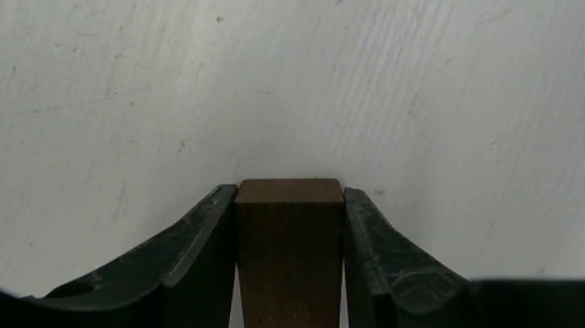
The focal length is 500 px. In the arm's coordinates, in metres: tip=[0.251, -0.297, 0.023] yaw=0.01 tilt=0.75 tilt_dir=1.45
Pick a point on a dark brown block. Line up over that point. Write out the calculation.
Dark brown block: at (290, 268)
Going straight down, the gripper lands at: (291, 200)
Error right in the picture ~ -0.001 m
Error up in the picture ~ -0.016 m
Picture right, in the arm's axes = (cos(yaw), sin(yaw)) = (cos(0.01), sin(0.01)) = (1.000, 0.010)
Picture up, in the arm's axes = (-sin(yaw), cos(yaw)) = (-0.010, 1.000)
Move = error right * picture right + error up * picture up = -0.001 * (1.000, 0.010) + (-0.016) * (-0.010, 1.000) = (-0.001, -0.016) m
New position = tip + move = (0.251, -0.297) + (-0.001, -0.016) = (0.250, -0.313) m
Distance to move = sqrt((-0.001)**2 + (-0.016)**2) = 0.016 m
Lined up before the move (within 0.02 m)? 0.016 < 0.02, so yes
